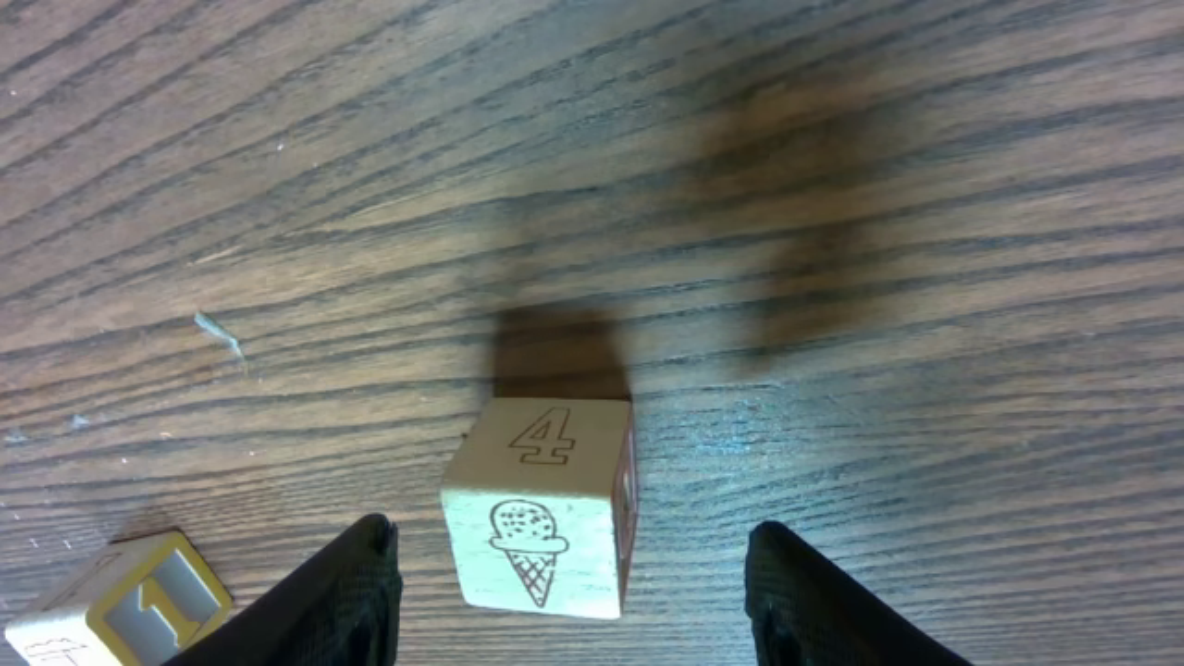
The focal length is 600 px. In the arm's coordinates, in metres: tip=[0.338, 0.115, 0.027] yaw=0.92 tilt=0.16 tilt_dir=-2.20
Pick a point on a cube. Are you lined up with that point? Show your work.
Cube: at (539, 500)
Going straight down, the gripper lands at: (589, 534)
Offset right in the image: about -0.009 m
Offset up in the image: about 0.005 m
Image right, in the arm's axes = (cos(yaw), sin(yaw)) = (cos(0.92), sin(0.92)) = (0.606, 0.796)
Image up, in the arm's axes = (-sin(yaw), cos(yaw)) = (-0.796, 0.606)
Move = offset right * image right + offset up * image up = -0.009 * (0.606, 0.796) + 0.005 * (-0.796, 0.606) = (-0.009, -0.004) m
Target = tip + move = (0.338, 0.115) + (-0.009, -0.004) = (0.329, 0.111) m
Length of the move = sqrt((-0.009)^2 + (-0.004)^2) = 0.010 m
Lined up (within 0.02 m)? 0.010 < 0.02, so yes
